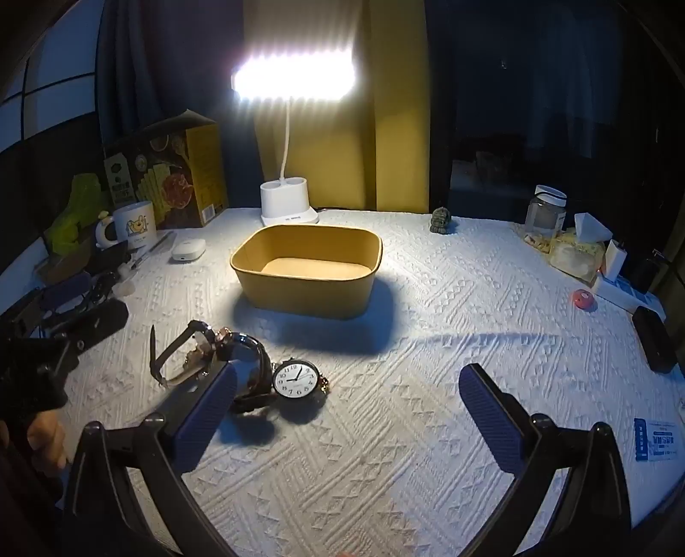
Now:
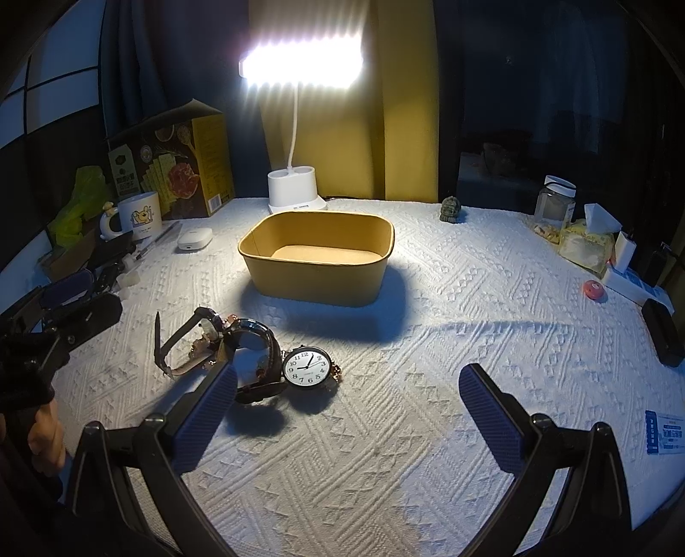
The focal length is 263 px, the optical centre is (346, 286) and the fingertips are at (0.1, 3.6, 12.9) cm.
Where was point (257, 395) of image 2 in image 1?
[249, 405]
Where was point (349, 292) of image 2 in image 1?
[338, 306]
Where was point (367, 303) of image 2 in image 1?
[355, 316]
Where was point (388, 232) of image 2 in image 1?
[377, 246]
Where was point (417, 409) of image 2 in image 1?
[402, 420]
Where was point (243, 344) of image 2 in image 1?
[235, 356]
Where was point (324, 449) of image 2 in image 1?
[313, 458]
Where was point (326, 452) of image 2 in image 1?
[314, 460]
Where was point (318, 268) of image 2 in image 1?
[307, 283]
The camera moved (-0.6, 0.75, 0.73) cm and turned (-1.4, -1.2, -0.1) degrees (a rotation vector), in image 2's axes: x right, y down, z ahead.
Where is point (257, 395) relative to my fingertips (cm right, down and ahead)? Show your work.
Same point in image 1: (249, 405)
Lens distortion: too large to triangulate
Depth ~ 17.3 cm
Right of the camera ~ -6.5 cm
Down from the camera ~ 8.0 cm
From the fingertips = (right, down, depth) - fingertips = (-6.5, 8.0, 17.3) - (0.1, 3.6, 12.9) = (-6.6, 4.4, 4.4) cm
Is that point where the fingertips would close? no
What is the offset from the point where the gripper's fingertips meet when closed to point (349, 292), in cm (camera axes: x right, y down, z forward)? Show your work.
Same point in image 1: (338, 306)
Lens distortion: small
Without the rotation = (338, 306) rotated by (1.4, 1.2, 0.1) degrees = (343, 300)
Shift in y = 300 - 292 = 8 px, too small to triangulate
Depth ~ 25.3 cm
Right of the camera = (x - centre x) * depth / focal length = (349 - 346) * 25.3 / 263 = 0.3 cm
Down from the camera = (y - centre y) * depth / focal length = (292 - 286) * 25.3 / 263 = 0.6 cm
From the fingertips = (right, down, depth) - fingertips = (0.3, 0.6, 25.3) - (0.1, 3.6, 12.9) = (0.2, -3.0, 12.4) cm
Is that point where the fingertips would close? no
